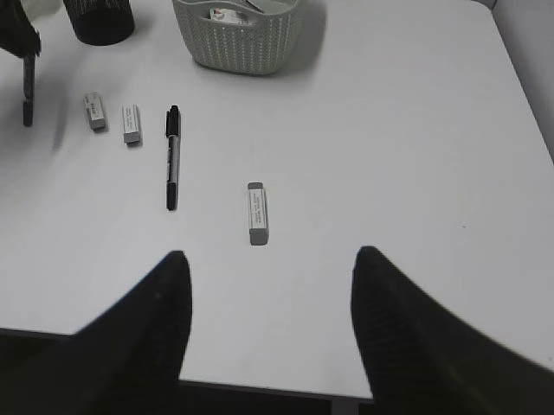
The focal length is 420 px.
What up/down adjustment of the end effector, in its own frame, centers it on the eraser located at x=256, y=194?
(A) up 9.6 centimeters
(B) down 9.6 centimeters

(B)

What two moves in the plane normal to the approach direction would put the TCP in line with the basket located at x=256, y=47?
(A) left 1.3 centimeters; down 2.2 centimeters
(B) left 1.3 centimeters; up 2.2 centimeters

(B)

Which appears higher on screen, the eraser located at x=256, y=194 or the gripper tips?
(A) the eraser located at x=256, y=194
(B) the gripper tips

(A)

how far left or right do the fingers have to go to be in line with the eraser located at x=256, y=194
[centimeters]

left 1.3 centimeters

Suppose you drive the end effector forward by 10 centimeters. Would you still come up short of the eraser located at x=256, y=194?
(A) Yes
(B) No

(A)

